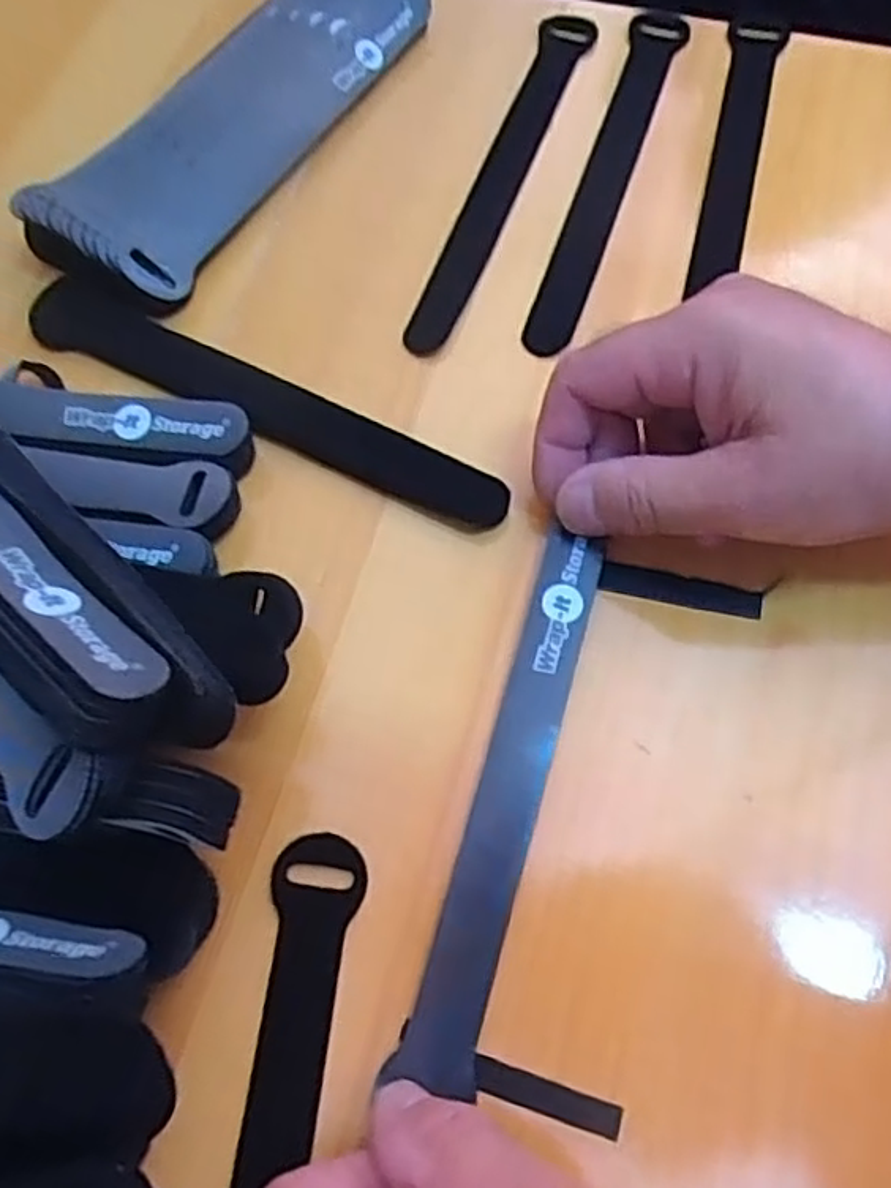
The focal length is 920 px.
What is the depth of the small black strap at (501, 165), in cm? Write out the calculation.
Endpoints: (576, 17), (412, 352)
Actual size ~ 15.7 cm
Apparent size = sqrt((576 - 412)**2 + (352 - 17)**2) = 373 px
Distance from the camera = focal length * actual size / apparent size = 920 * 15.7 / 373 = 38.7 cm
